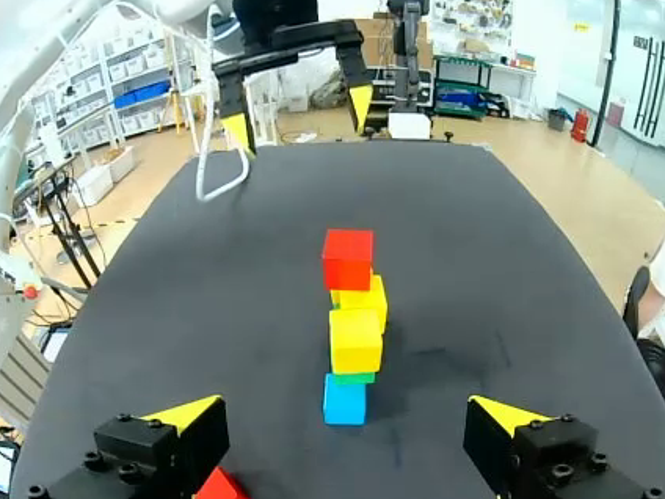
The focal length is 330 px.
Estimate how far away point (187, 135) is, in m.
3.146
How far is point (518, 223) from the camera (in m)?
0.447
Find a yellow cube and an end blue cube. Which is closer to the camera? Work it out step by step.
Yellow cube: pixel (356, 339), depth ≈ 19.4 cm
End blue cube: pixel (342, 399), depth ≈ 22.9 cm
Depths: 19.4 < 22.9
Closer: yellow cube
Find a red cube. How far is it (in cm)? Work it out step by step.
Position in the image: (345, 256)
Opposite edges: (347, 229), (347, 289)
Apparent span = 289 - 229 = 60 px
True span ≈ 3.9 cm
Distance = focal length * true span / apparent span = 330 * 3.9 / 60 = 21.4 cm
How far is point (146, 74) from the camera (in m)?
2.934
